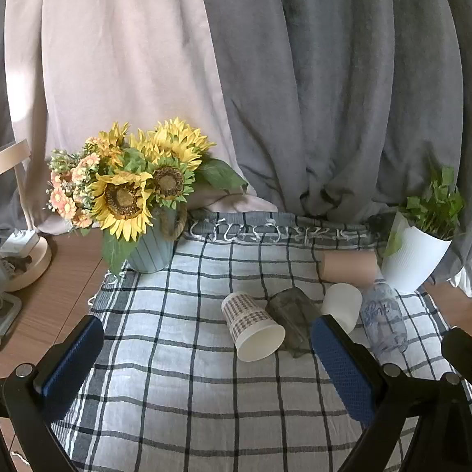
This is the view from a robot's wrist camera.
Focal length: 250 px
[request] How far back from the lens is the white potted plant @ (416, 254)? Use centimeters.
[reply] Approximately 35.1 centimeters.
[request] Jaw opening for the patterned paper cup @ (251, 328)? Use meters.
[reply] 0.059 meters, roughly.
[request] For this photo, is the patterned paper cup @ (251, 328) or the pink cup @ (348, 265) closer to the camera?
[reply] The patterned paper cup, I think.
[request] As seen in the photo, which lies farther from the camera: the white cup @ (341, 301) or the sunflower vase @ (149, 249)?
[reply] The sunflower vase, I'd say.
